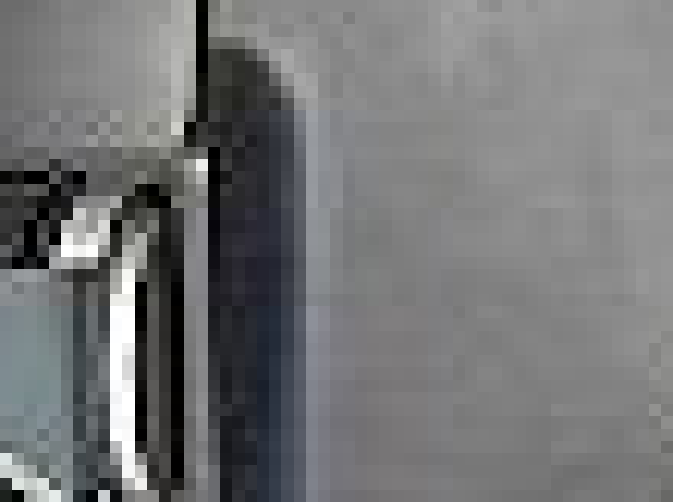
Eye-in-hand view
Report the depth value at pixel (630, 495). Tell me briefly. Seen from the camera, pixel (630, 495) lies at a depth of 38.0cm.
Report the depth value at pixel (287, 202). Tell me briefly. Seen from the camera, pixel (287, 202) lies at a depth of 39.6cm.
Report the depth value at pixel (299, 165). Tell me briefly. Seen from the camera, pixel (299, 165) lies at a depth of 39.9cm.
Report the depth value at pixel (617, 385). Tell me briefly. Seen from the camera, pixel (617, 385) lies at a depth of 38.4cm.
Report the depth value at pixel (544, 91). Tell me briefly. Seen from the camera, pixel (544, 91) lies at a depth of 39.7cm.
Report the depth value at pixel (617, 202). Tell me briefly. Seen from the camera, pixel (617, 202) lies at a depth of 39.1cm.
